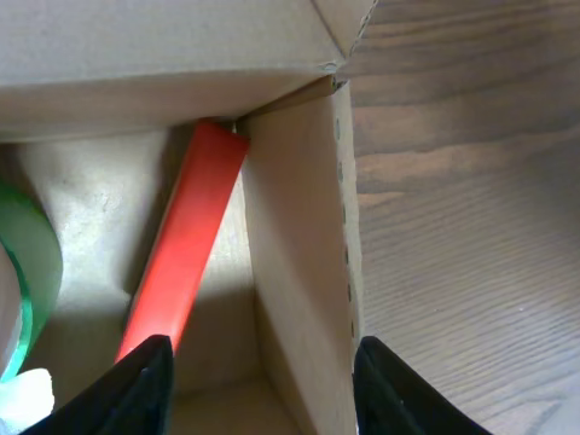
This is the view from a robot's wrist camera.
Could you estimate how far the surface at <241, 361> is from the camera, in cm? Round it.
In this image, the depth of the surface at <241, 361> is roughly 20 cm.

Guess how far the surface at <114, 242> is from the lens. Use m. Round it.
The surface at <114, 242> appears at a camera distance of 0.17 m.

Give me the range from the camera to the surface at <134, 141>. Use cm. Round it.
Looking through the camera, the surface at <134, 141> is about 17 cm away.

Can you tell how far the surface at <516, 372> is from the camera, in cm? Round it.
The surface at <516, 372> lies at roughly 27 cm from the camera.

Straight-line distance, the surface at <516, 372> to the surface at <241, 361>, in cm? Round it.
The vector from the surface at <516, 372> to the surface at <241, 361> has a length of 19 cm.

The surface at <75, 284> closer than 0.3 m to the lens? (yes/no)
yes

